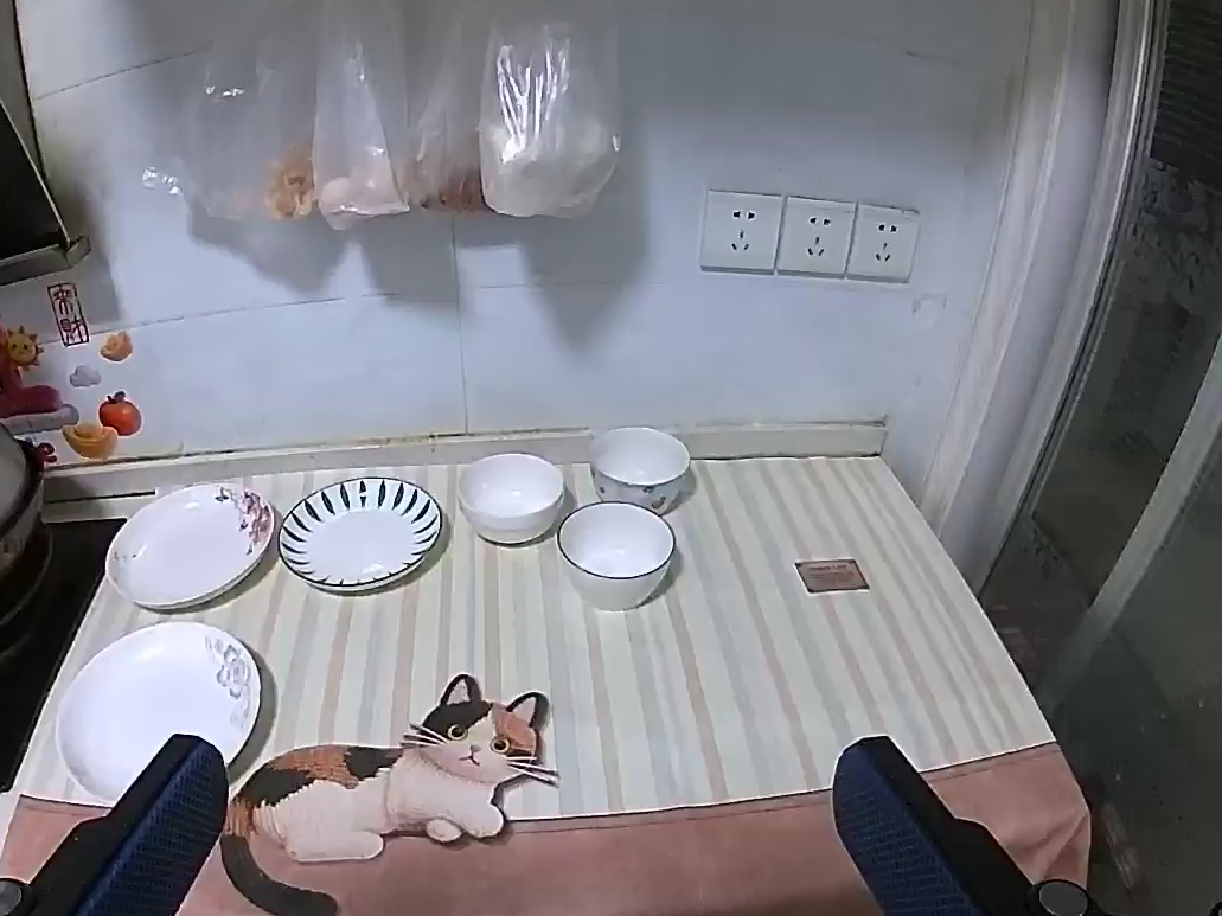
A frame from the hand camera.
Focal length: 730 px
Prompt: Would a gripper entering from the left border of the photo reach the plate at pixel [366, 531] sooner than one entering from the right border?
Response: yes

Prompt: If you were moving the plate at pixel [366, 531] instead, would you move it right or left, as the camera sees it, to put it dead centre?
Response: right

